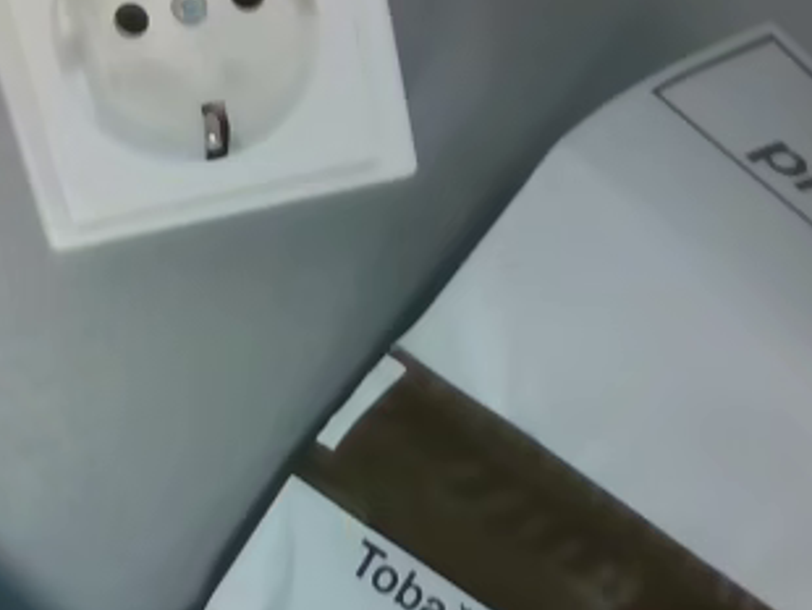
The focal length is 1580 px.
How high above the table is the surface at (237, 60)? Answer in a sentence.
The surface at (237, 60) is 3.5 centimetres above the table.

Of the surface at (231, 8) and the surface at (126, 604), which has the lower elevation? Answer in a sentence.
Of the surface at (231, 8) and the surface at (126, 604), the surface at (126, 604) is lower.

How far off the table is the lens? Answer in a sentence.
The lens's height over the table is 29.5 centimetres.

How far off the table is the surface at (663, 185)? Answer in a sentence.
Measured up from the table, the surface at (663, 185) is at 2.0 centimetres.

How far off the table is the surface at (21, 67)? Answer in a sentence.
Measured up from the table, the surface at (21, 67) is at 4.9 centimetres.

